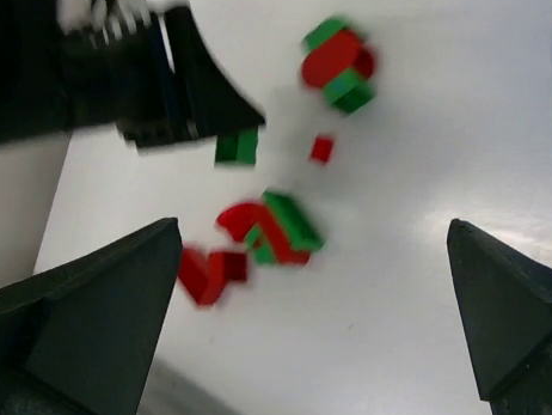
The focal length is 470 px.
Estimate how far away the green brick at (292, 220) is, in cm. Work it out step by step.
Physical span ≈ 6.3 cm
Opposite edges: (274, 191), (312, 250)
Span in pixels = √((312 − 274)² + (250 − 191)²) = 70 px
Depth = focal length × physical span ÷ span in pixels = 470 × 6.3 ÷ 70 = 42.3 cm
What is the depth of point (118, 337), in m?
0.11
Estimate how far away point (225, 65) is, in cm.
53.0
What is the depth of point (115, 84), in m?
0.29
